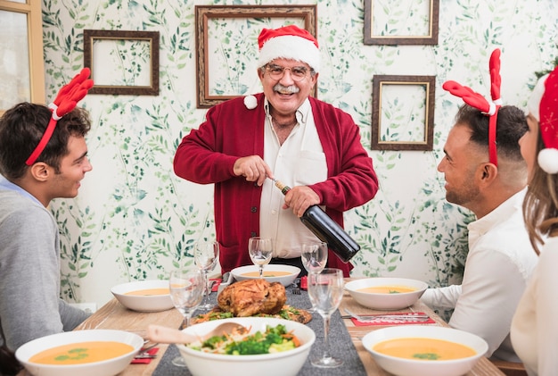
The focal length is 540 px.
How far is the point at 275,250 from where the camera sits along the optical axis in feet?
7.60

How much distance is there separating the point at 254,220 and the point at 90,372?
1331mm

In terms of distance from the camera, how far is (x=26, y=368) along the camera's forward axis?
110cm

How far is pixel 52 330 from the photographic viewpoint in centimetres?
139

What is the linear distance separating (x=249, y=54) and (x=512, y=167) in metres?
2.02

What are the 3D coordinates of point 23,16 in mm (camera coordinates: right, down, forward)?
(-1429, -958, 3045)

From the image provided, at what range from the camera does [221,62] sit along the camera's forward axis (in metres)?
3.36

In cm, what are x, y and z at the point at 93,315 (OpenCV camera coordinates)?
(-55, 38, 161)

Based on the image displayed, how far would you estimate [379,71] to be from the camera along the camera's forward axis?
132 inches

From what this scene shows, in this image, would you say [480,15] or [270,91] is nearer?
[270,91]

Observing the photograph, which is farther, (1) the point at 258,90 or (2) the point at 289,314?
(1) the point at 258,90

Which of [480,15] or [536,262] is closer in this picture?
[536,262]

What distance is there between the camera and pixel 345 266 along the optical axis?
93.4 inches

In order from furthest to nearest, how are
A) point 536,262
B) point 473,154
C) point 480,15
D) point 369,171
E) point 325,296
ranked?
point 480,15, point 369,171, point 473,154, point 536,262, point 325,296

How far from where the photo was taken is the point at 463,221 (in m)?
3.40

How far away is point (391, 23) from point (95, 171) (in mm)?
2053

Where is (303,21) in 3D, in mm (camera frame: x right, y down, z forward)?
(150, -1012, 3322)

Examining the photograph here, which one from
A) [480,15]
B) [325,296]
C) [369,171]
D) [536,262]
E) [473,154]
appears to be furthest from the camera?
[480,15]

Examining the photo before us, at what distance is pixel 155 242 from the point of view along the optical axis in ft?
11.4

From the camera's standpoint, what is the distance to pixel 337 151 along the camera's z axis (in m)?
2.46

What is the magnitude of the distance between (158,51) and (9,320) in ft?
7.51

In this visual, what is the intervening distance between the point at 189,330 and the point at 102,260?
8.21 ft

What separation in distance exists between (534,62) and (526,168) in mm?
1907
